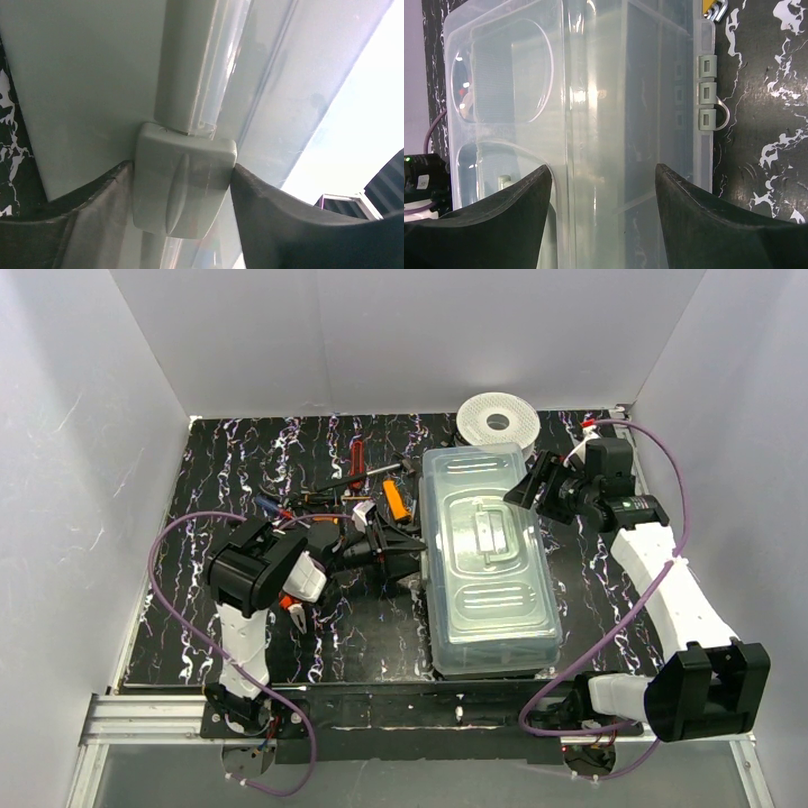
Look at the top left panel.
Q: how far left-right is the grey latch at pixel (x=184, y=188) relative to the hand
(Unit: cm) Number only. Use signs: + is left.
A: -0.2
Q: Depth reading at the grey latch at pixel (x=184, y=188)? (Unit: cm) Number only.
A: 14.0
